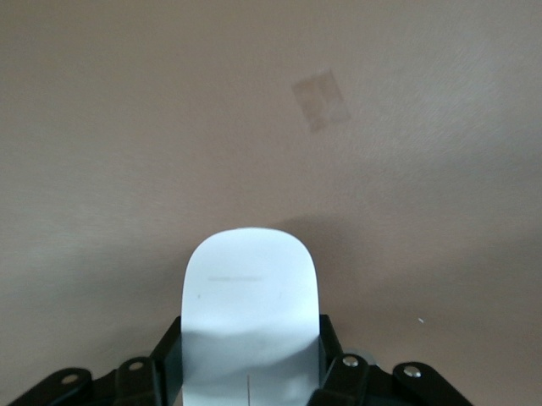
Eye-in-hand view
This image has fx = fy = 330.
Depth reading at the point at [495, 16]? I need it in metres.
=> 0.173
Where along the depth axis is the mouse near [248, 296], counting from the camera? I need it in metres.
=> 0.134
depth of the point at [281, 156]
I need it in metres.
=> 0.181
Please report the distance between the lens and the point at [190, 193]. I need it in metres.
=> 0.184
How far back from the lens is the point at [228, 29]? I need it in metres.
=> 0.180
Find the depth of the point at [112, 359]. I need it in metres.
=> 0.191
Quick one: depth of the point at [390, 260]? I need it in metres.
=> 0.181
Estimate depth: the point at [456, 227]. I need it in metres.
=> 0.178
